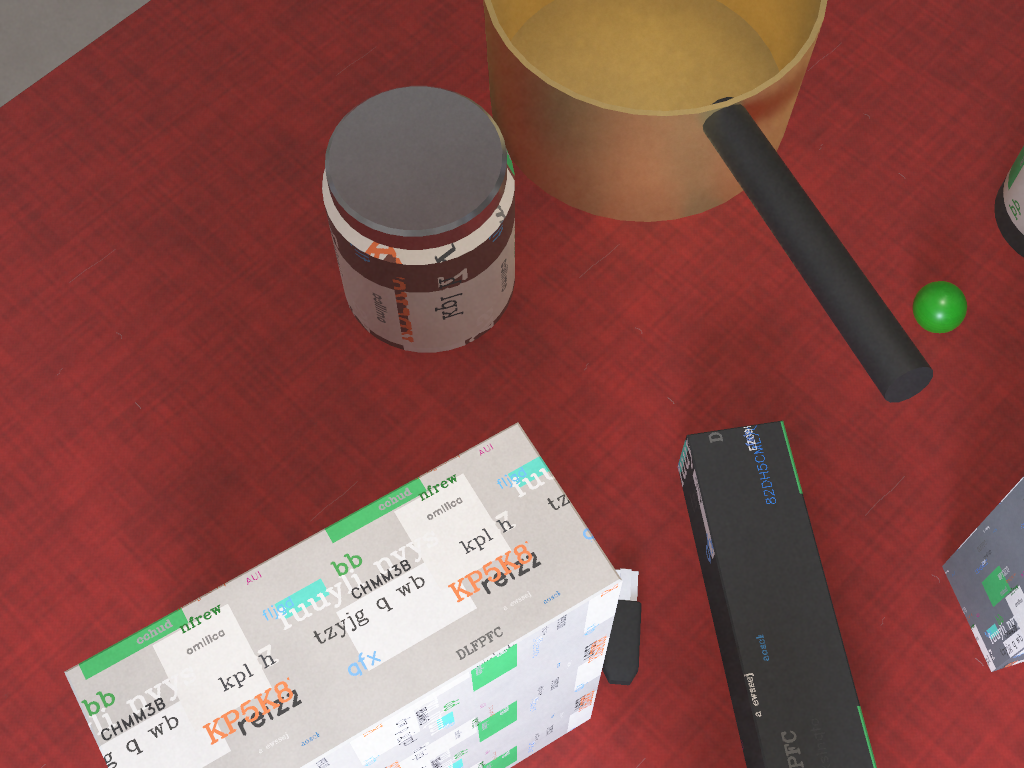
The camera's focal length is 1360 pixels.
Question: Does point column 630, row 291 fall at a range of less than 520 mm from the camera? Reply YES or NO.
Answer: NO.

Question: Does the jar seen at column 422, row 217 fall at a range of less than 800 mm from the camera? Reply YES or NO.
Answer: YES.

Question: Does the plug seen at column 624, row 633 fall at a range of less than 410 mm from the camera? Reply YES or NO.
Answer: NO.

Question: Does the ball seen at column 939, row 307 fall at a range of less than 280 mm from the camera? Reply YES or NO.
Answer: NO.

